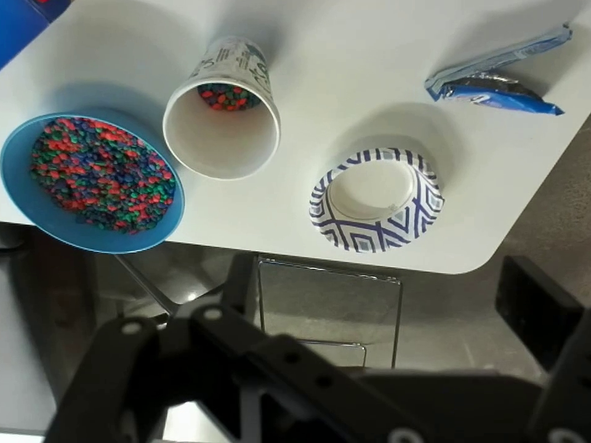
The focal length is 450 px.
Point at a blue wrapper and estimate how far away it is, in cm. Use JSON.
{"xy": [499, 98], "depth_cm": 41.0}
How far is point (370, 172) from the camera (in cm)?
51.9
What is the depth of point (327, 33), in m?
0.41
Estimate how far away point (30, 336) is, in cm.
117.1
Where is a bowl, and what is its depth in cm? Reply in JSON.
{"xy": [50, 219], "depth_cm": 49.0}
